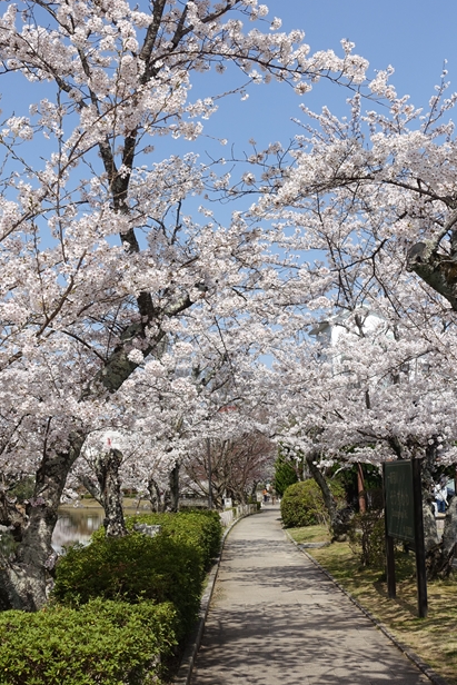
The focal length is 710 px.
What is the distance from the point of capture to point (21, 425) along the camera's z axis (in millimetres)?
7812

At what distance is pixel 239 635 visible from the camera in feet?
31.3

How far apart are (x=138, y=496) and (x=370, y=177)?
21.8 meters

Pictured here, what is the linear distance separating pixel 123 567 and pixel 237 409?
17485 mm

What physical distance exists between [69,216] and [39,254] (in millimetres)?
626

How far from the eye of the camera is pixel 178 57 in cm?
791

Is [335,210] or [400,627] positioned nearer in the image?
[400,627]

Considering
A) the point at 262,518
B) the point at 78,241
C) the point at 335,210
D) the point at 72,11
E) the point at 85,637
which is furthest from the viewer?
the point at 262,518

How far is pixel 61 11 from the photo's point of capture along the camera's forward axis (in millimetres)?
7200

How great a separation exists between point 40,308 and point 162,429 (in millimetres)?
12455

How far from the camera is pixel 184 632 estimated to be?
7775 millimetres

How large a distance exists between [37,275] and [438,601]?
8.83 m

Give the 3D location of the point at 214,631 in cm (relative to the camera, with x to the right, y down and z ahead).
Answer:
(-20, 404, 993)

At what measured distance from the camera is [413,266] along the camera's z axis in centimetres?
620

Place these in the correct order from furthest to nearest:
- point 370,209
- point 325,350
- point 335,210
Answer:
point 325,350
point 335,210
point 370,209

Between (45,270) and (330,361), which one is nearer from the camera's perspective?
(45,270)

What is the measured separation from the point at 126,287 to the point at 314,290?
24.8 ft

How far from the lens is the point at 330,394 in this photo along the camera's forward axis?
16.6m

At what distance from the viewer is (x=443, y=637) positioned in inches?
353

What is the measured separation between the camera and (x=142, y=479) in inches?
807

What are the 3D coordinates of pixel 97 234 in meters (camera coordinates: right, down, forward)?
(-1.12, -0.93, 6.09)

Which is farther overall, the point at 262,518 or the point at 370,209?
the point at 262,518

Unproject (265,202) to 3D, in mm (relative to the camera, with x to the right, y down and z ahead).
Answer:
(417, -1587, 8119)
